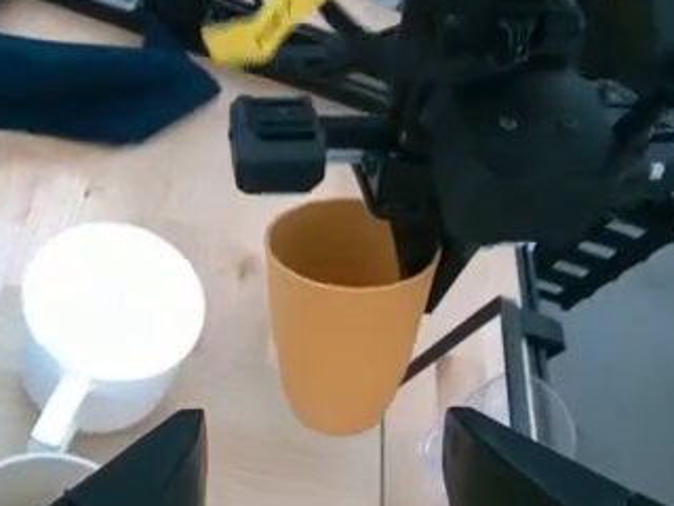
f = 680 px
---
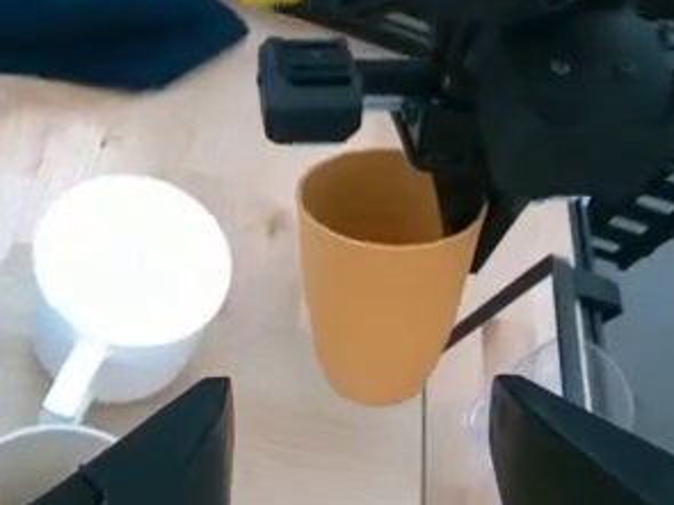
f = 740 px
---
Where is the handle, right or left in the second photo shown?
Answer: Left
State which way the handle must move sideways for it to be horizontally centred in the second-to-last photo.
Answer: Right
